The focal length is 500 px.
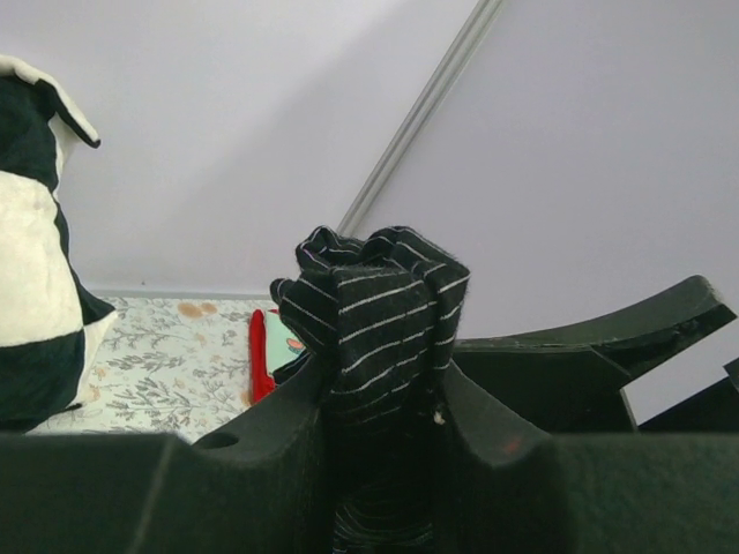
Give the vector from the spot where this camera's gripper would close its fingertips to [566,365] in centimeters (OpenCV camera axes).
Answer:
(6.8, 1.2, 3.0)

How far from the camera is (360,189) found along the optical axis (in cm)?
101.4

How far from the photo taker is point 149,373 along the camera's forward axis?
0.671 meters

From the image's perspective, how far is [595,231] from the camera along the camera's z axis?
0.758m

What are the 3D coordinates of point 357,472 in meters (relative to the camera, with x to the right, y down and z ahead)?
(-0.003, 0.042, 0.107)

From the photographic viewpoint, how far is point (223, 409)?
0.692 m

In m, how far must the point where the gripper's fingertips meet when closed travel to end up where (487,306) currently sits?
0.739

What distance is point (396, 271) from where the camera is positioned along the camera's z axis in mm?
105

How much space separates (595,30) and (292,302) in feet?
2.834

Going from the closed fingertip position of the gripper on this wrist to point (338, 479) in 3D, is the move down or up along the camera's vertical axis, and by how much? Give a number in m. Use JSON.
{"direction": "down", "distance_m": 0.023}

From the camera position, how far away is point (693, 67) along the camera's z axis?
68.6 centimetres

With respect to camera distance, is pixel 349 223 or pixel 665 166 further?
pixel 349 223

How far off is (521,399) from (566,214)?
668mm

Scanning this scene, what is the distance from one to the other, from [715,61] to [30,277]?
874 millimetres

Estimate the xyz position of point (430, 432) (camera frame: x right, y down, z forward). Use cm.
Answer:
(1.3, 3.4, 10.9)

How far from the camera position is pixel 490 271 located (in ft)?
2.825

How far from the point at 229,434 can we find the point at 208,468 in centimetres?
3.6

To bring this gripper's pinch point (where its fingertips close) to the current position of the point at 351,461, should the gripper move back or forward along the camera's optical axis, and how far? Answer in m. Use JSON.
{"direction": "back", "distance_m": 0.045}

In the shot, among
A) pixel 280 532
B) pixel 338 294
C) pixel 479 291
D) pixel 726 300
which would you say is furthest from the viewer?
pixel 479 291

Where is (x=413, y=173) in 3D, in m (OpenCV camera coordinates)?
(0.088, -0.202, 0.970)

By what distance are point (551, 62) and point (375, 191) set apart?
395 millimetres

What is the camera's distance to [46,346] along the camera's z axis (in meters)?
0.472

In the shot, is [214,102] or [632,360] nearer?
[632,360]

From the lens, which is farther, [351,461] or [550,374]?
[550,374]

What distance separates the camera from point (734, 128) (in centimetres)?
65.1

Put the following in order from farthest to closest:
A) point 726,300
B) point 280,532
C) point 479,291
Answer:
point 479,291
point 726,300
point 280,532

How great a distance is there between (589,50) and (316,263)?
840 millimetres
